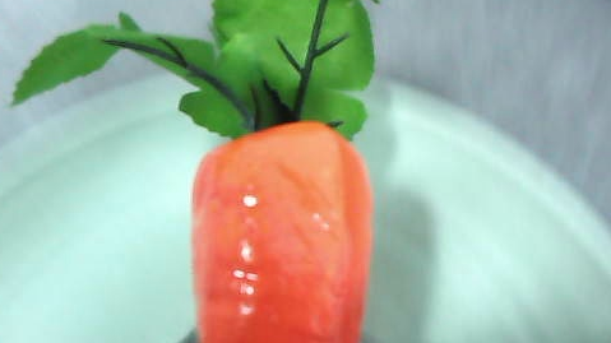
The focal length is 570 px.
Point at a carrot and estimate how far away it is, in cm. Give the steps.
Location: (281, 310)
Endpoints: (198, 330), (360, 330)
Span in pixels = 360 - 198 = 162 px
Physical span ~ 3.1 cm
Depth = focal length * physical span / span in pixels = 570 * 3.1 / 162 = 10.9 cm
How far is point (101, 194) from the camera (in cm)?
19.0
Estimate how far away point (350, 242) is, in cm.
10.8
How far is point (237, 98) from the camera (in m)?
0.136
